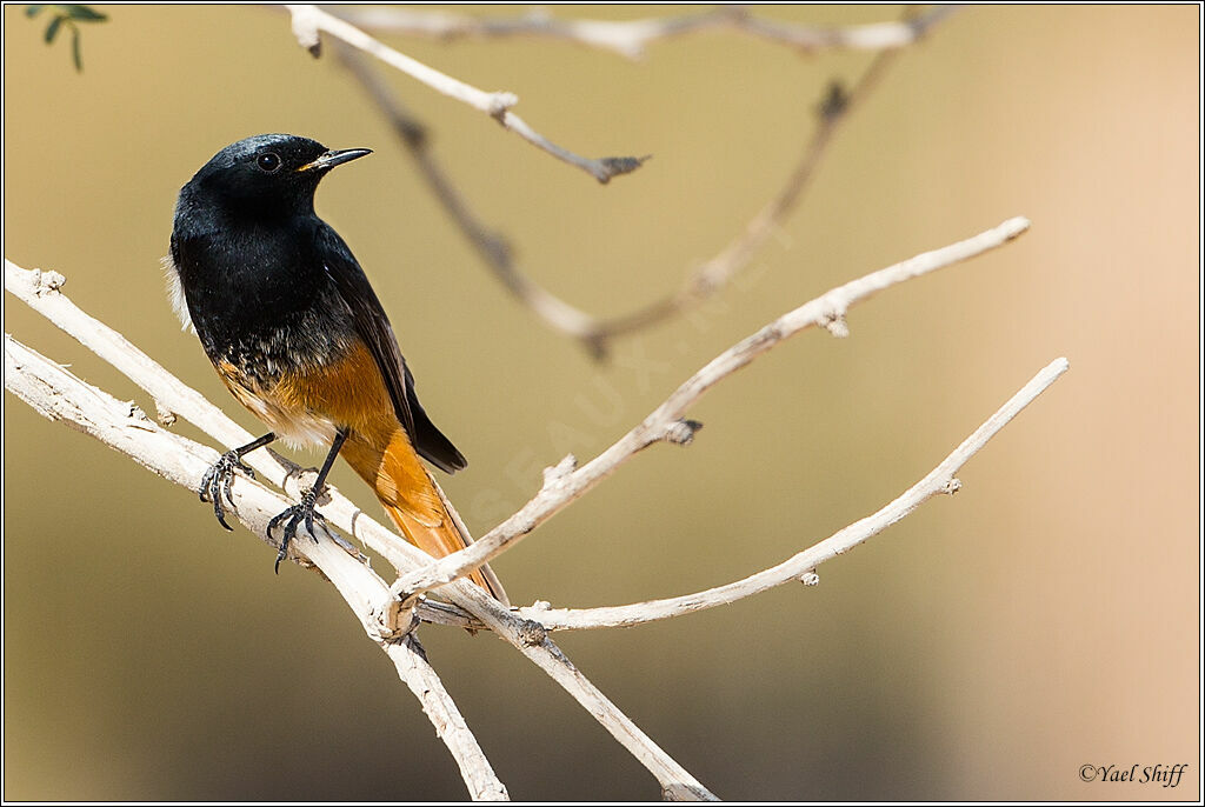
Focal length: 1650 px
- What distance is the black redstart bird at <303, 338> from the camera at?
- 0.40 meters
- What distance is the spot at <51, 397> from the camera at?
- 0.37 meters
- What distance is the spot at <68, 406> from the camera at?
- 0.37 meters
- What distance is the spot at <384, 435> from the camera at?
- 0.42 meters
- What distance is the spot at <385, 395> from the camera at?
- 0.42 meters
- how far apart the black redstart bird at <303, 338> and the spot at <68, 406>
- 0.06 meters
